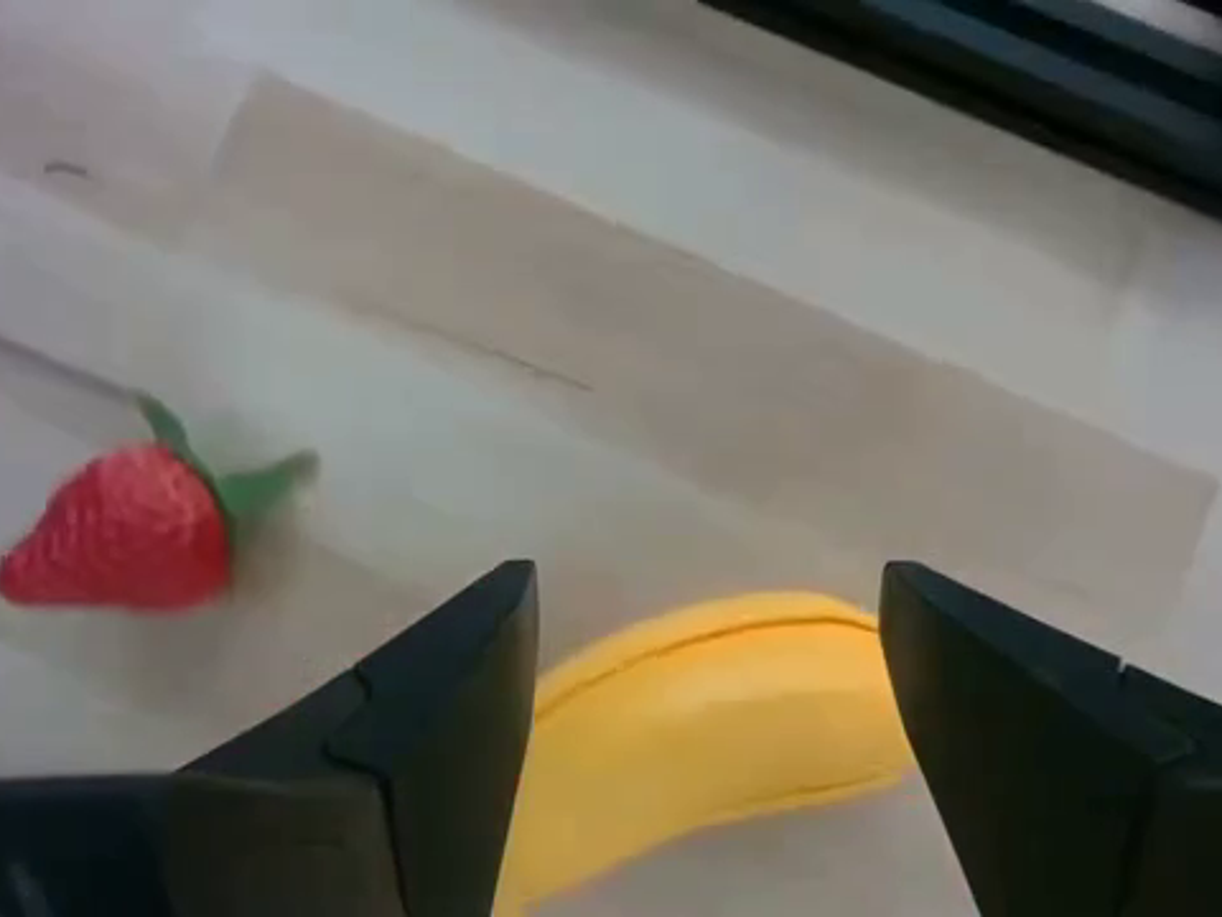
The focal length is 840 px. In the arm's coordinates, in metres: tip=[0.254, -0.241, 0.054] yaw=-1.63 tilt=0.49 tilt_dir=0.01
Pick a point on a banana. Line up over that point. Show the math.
Banana: at (716, 722)
Where the gripper would land: (714, 582)
Offset right in the image ≈ -0.001 m
Offset up in the image ≈ -0.023 m
Image right, in the arm's axes = (cos(yaw), sin(yaw)) = (cos(-1.63), sin(-1.63)) = (-0.059, -0.998)
Image up, in the arm's axes = (-sin(yaw), cos(yaw)) = (0.998, -0.059)
Move = offset right × image right + offset up × image up = -0.001 × (-0.059, -0.998) + (-0.023) × (0.998, -0.059) = (-0.023, 0.002) m
Target = tip + move = (0.254, -0.241) + (-0.023, 0.002) = (0.231, -0.239) m
Distance to move = √((-0.023)² + 0.002²) = 0.023 m
Lined up already (within 0.02 m)? 0.023 ≥ 0.02, so no
